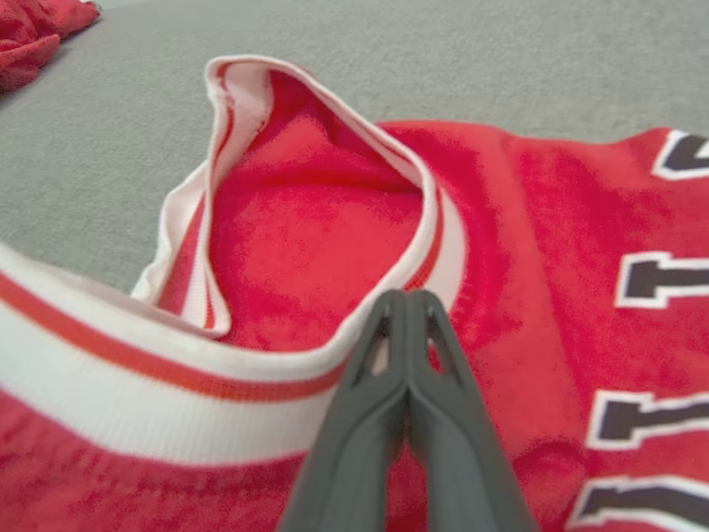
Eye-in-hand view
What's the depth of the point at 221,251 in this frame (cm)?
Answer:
Around 16.6 cm.
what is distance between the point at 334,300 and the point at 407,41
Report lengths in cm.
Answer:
Around 17.7 cm.
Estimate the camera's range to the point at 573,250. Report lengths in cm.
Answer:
Around 12.6 cm.
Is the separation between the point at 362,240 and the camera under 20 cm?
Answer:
Yes.
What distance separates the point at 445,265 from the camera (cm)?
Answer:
Around 12.8 cm.
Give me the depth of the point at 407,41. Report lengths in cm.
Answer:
Around 26.8 cm.
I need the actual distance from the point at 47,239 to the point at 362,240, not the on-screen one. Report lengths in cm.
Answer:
Around 18.0 cm.
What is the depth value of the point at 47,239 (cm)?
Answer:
Around 25.9 cm.
